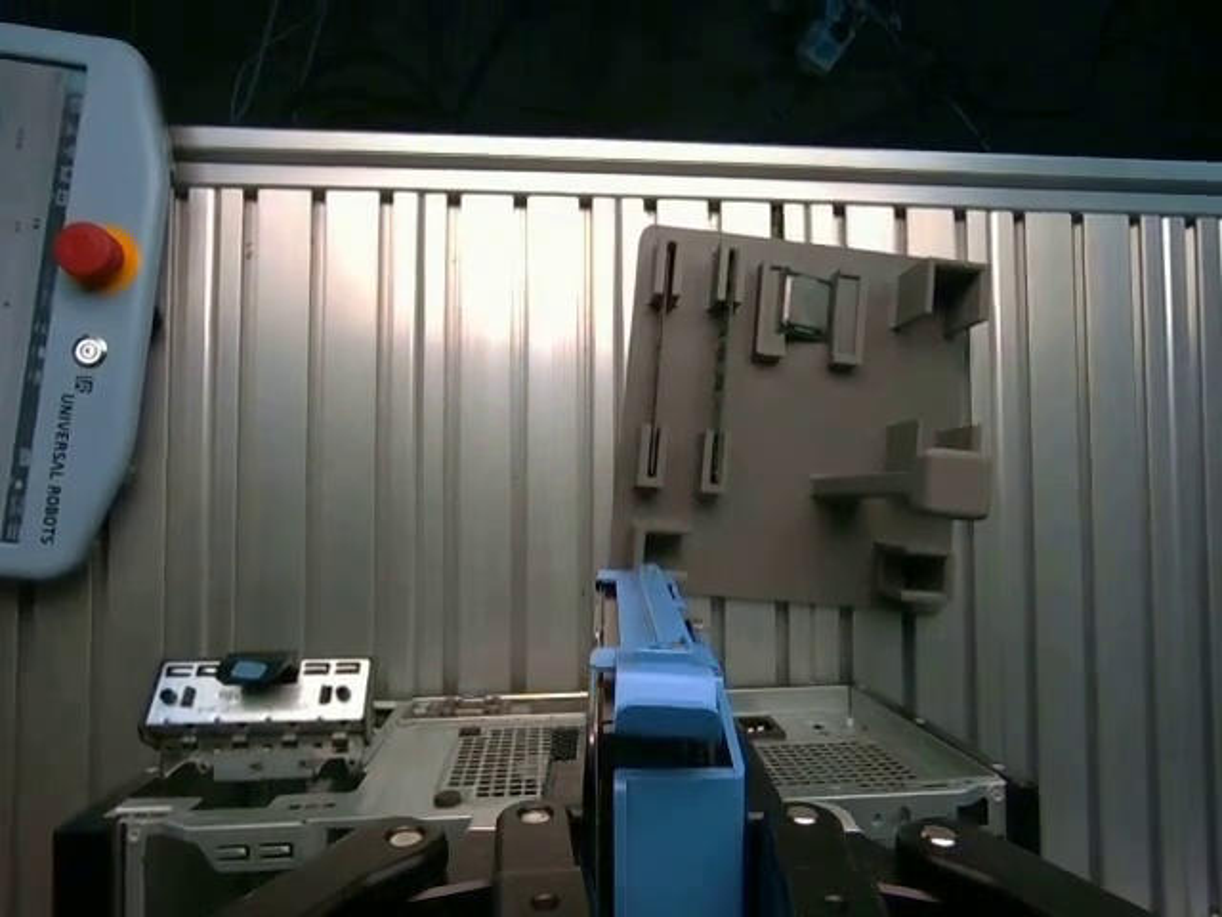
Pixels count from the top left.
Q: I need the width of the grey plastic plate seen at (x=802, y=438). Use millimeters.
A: 208
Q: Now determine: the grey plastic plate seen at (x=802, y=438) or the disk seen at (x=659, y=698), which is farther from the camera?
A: grey plastic plate
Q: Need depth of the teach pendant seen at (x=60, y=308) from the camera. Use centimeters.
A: 40.0
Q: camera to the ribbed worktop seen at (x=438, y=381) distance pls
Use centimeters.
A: 45.0
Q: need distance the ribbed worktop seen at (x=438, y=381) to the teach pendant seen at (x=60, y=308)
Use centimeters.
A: 20.1
